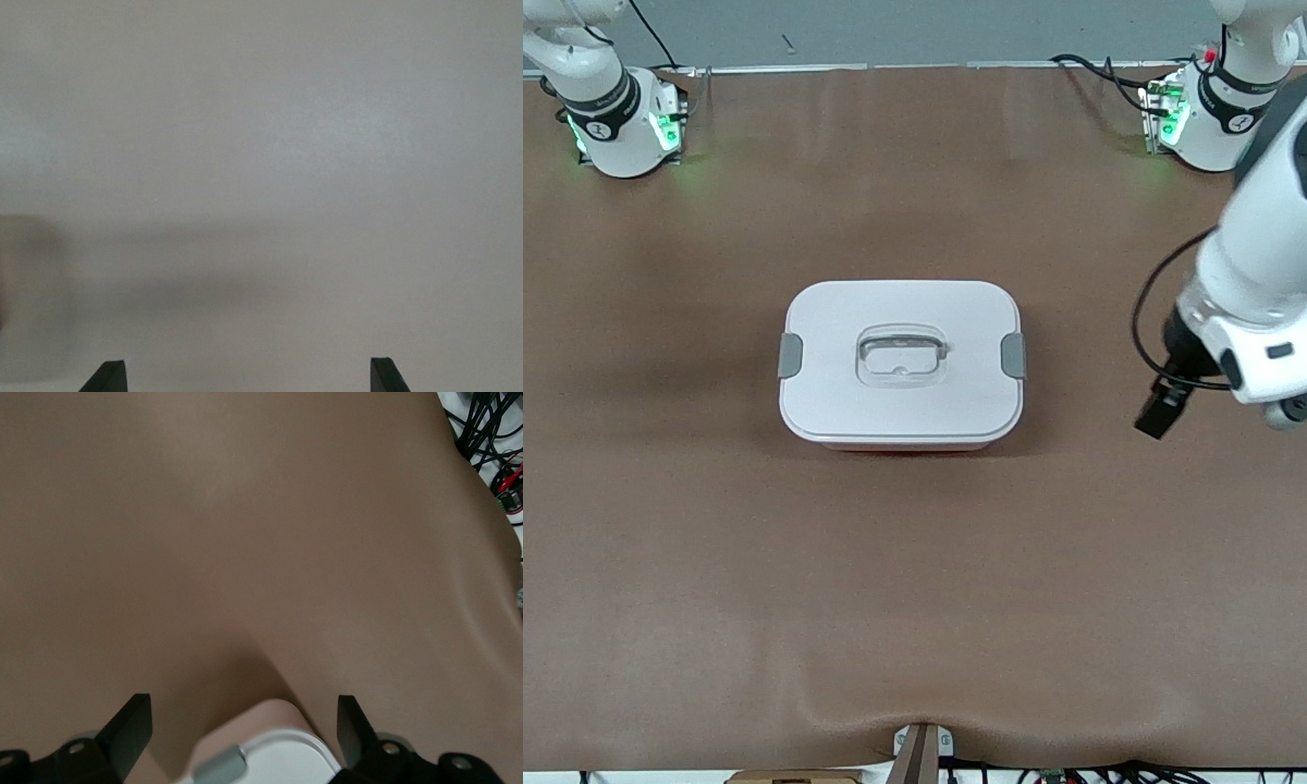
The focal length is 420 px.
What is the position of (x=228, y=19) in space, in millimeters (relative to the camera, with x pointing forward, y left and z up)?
(573, 45, 239)

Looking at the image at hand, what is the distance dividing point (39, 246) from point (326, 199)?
42.2cm

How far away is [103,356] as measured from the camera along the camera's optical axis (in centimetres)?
61.5

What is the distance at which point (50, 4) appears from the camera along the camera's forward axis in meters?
0.583

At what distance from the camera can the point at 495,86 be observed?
0.560 meters

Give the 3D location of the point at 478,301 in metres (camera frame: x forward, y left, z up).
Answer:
(0.582, -0.316, -0.154)

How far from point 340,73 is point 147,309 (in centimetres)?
43.6

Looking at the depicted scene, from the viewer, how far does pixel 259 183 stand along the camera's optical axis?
1.924 feet

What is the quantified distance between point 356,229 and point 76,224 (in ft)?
1.321

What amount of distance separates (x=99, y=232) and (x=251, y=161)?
0.790 feet

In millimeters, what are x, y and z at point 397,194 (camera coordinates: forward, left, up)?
(577, -191, 3)

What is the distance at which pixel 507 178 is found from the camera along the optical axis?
56.8cm

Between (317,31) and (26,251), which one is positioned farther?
(26,251)

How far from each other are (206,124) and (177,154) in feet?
0.195

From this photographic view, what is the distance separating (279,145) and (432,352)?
0.378 meters

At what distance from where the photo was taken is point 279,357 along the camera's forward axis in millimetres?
602

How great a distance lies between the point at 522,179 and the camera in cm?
56.7

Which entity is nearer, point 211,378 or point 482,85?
point 482,85

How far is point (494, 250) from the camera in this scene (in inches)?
22.65

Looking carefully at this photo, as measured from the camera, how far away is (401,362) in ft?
1.947
